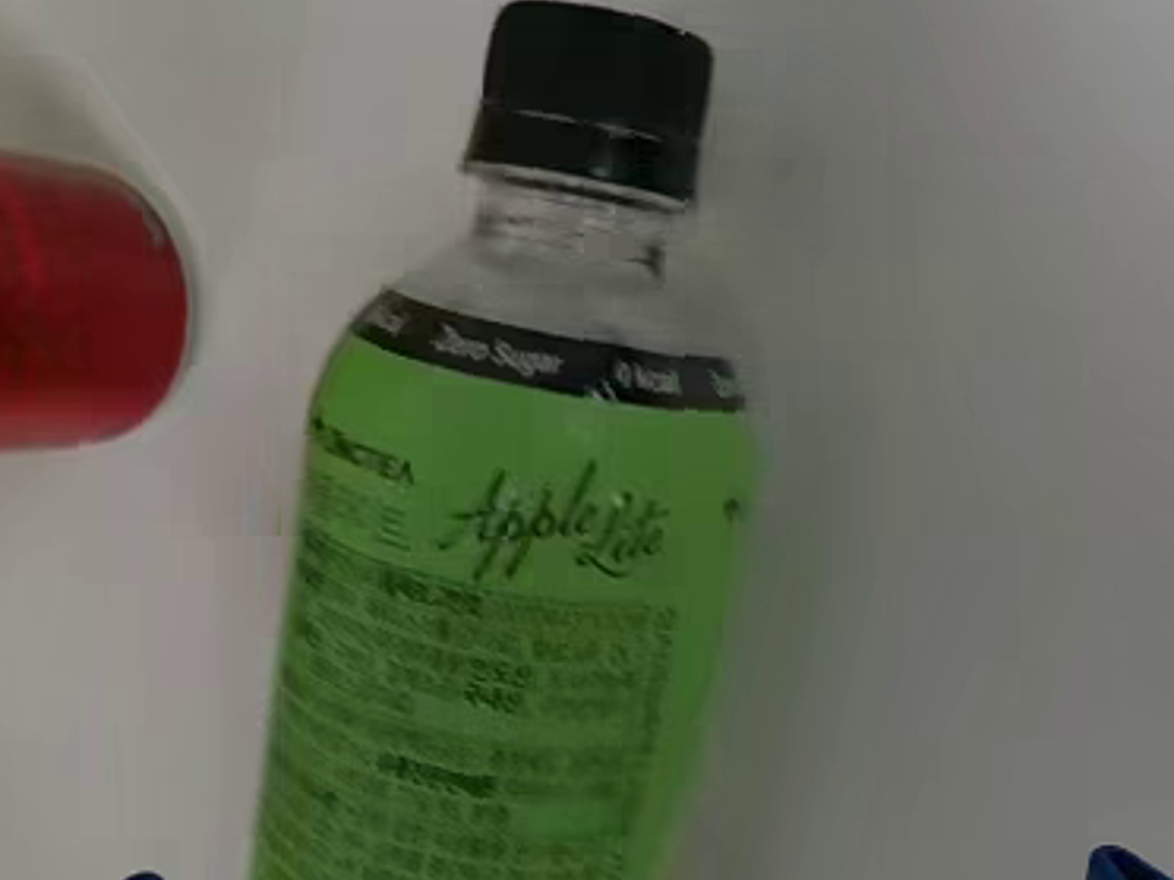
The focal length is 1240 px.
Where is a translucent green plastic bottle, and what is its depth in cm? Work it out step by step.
Pixel: (493, 853)
Edges: (276, 698), (695, 753)
Size in the image = sqrt((695 - 276)^2 + (753 - 698)^2) = 423 px
Physical size: about 5.8 cm
Depth = focal length * physical size / size in the image = 1240 * 5.8 / 423 = 17.0 cm
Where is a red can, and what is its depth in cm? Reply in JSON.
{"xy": [20, 298], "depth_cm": 19.3}
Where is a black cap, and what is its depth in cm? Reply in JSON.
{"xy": [601, 93], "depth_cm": 15.6}
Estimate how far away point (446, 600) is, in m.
0.151
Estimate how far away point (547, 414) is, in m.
0.147
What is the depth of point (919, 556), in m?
0.193
